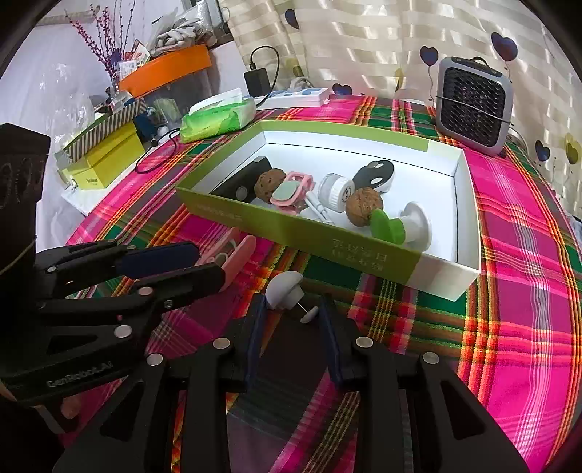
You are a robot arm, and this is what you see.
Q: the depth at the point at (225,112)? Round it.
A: Around 33cm.
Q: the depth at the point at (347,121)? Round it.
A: Around 31cm.
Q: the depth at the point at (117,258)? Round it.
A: Around 11cm.
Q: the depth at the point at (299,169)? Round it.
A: Around 22cm.
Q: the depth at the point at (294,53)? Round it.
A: Around 38cm.
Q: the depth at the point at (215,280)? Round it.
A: Around 12cm.
